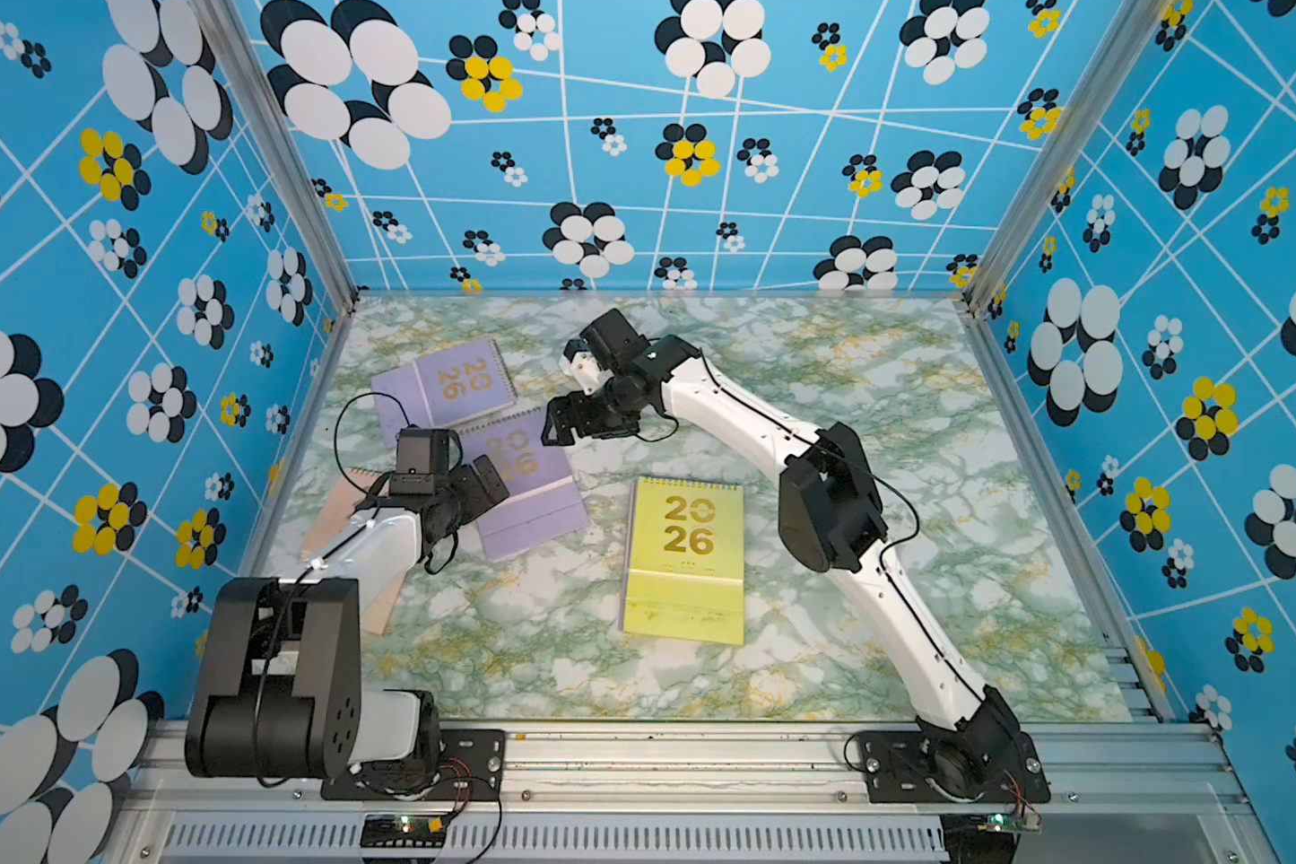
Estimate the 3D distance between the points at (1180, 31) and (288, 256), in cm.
128.8
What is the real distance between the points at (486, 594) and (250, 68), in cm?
78.9
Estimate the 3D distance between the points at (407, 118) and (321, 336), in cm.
44.3
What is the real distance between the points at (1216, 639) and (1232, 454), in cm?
21.3
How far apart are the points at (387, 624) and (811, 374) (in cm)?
74.6
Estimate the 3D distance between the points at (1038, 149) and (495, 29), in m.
0.844
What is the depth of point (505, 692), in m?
0.806
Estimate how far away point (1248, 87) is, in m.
0.728
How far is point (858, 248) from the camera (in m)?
1.191
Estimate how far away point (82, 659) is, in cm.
67.8
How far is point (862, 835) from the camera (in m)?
0.716
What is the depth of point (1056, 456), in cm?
105.5
